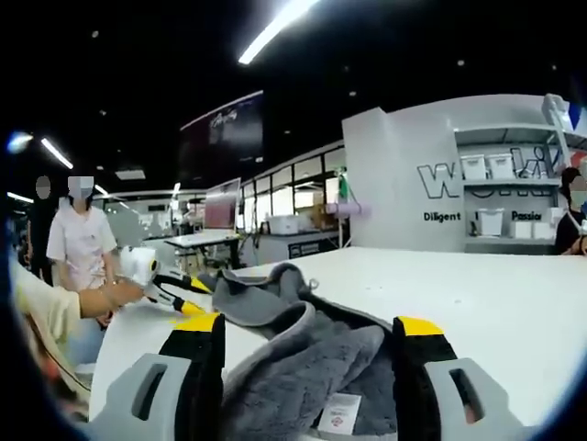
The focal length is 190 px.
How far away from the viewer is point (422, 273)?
1.672ft

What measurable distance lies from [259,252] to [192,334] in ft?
8.959

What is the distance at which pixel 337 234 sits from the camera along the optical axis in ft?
9.327

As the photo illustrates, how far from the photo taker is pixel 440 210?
6.729ft

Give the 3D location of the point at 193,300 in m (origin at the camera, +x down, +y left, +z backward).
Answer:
(0.170, 0.266, -0.390)

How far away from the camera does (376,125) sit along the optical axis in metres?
2.477

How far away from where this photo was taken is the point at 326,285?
20.04 inches

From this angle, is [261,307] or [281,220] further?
[281,220]

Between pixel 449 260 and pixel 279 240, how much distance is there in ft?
6.574

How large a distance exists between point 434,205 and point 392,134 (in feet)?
3.840

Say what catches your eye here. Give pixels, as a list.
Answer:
- pale cream sleeve (41, 308)

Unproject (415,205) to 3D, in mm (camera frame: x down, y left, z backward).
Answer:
(-329, -1475, -2300)

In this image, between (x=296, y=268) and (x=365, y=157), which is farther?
(x=365, y=157)

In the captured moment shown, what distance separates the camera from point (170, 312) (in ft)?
1.016

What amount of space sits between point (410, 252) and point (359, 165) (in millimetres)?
2210

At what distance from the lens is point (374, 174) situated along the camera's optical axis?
2.623 m

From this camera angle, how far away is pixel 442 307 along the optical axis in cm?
28.2

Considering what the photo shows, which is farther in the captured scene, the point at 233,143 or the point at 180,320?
the point at 233,143
